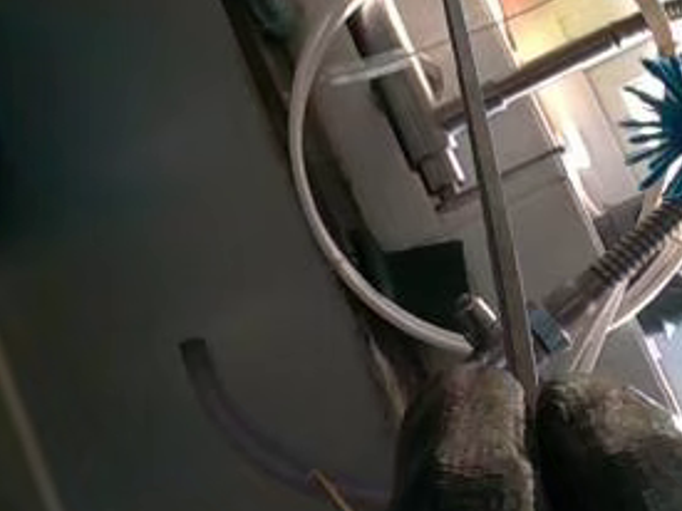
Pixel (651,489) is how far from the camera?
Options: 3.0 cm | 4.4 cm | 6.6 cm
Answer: 6.6 cm
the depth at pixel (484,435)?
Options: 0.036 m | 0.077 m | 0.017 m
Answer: 0.077 m
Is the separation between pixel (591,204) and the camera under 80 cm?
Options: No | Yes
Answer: Yes
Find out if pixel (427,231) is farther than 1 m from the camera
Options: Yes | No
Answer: No
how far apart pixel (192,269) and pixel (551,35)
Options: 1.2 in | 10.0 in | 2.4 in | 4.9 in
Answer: 10.0 in
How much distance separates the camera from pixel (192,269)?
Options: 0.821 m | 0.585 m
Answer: 0.585 m
